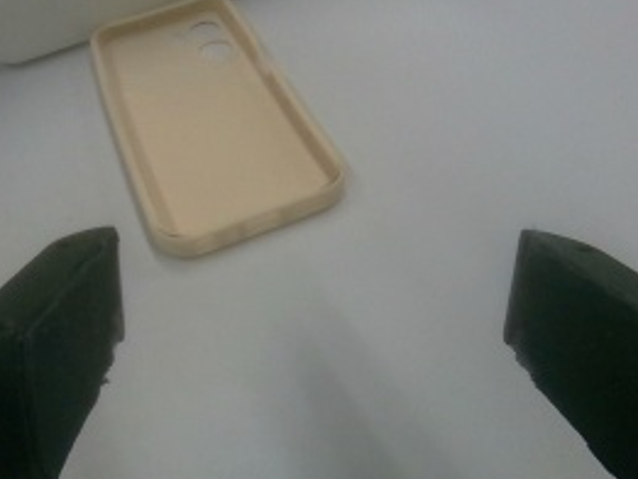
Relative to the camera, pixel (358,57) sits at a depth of 27.3cm.
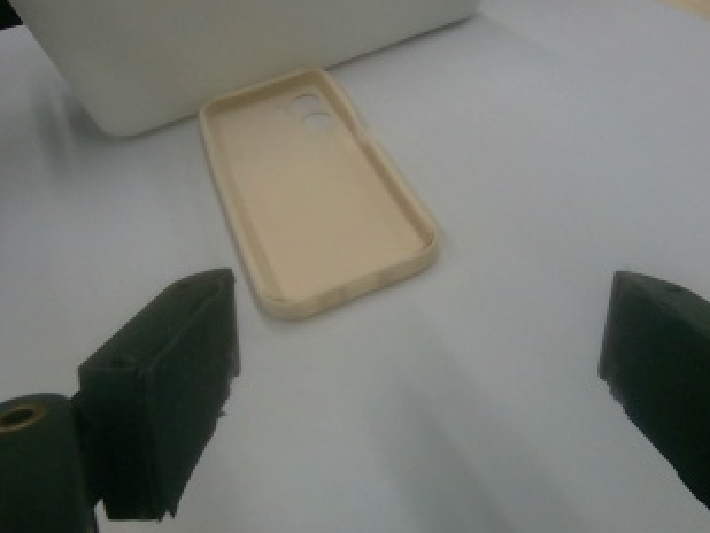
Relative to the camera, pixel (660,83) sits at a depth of 27.3cm.
